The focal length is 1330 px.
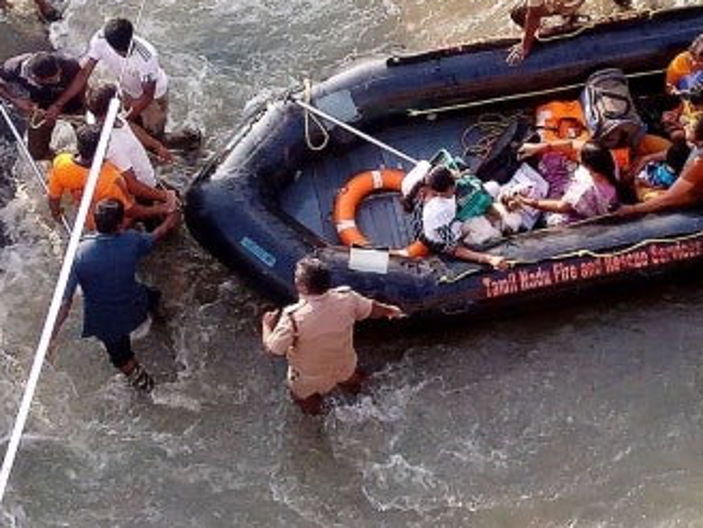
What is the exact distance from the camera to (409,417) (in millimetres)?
7422

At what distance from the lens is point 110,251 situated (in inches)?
260

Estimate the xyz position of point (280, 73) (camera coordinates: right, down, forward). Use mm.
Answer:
(-490, -1313, 9125)

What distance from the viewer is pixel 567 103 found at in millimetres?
7972

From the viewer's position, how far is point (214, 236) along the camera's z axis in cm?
749

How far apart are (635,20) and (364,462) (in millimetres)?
3160

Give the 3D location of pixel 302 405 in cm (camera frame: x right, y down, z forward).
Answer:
(-27, 76, 716)

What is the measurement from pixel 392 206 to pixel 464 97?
861 mm

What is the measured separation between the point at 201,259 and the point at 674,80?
3.01m

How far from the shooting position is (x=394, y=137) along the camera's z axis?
8156mm

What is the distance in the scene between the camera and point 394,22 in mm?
9304

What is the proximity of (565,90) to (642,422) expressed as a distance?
2085 millimetres

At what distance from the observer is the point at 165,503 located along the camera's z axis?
722cm

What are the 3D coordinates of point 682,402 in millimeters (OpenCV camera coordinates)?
(1824, 766, 7367)

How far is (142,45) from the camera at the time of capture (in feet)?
25.0

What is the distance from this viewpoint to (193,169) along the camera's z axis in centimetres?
849

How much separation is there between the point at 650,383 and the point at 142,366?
289 cm

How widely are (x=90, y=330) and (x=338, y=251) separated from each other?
1.42 meters
